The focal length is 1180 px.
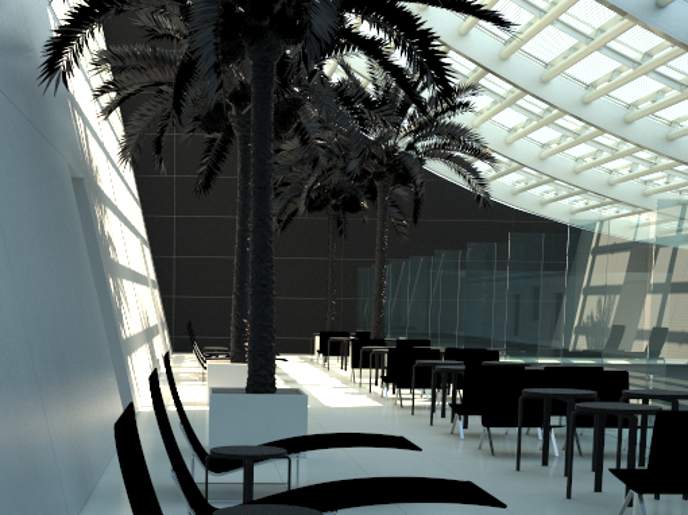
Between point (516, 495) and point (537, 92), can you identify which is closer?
point (516, 495)

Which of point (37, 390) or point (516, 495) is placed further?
point (516, 495)

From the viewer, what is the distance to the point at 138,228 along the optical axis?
30750 millimetres

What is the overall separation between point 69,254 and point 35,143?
1285 millimetres

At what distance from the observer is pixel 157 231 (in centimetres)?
3673

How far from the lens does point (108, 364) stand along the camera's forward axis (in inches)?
531

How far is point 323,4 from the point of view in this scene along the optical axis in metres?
11.1

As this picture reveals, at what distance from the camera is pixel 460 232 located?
124ft

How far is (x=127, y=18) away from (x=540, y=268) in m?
22.3

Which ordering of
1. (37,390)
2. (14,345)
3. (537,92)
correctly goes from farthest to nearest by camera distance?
(537,92) > (37,390) > (14,345)

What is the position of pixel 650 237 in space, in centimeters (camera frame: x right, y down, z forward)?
(343, -18, 1382)

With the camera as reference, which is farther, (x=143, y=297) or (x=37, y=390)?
(x=143, y=297)

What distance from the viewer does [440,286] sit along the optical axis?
2361 centimetres

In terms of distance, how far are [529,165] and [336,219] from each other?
581 centimetres

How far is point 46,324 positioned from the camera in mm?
8987

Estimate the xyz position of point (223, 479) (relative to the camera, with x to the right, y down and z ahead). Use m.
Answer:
(-1.06, 1.95, 10.26)

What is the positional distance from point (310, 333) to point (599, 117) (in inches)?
564

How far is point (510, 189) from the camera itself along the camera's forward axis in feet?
123

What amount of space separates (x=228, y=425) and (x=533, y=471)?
9.97 ft

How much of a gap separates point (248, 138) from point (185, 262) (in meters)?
18.9

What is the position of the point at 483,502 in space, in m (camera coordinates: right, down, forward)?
(0.80, 1.39, 6.68)

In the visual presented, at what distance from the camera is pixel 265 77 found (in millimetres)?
12507

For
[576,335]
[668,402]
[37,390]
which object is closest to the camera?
[37,390]
